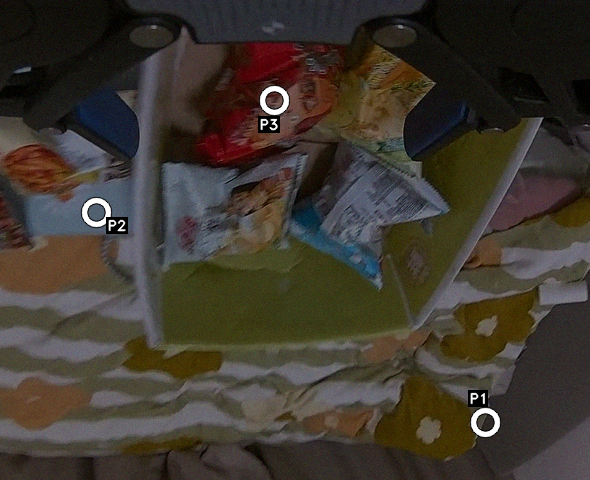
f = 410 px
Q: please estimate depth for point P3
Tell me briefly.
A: It's roughly 9.2 in from the lens.
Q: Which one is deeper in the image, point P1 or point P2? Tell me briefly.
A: Point P1 is more distant.
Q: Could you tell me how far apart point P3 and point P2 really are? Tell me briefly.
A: It comes to 8.3 in.
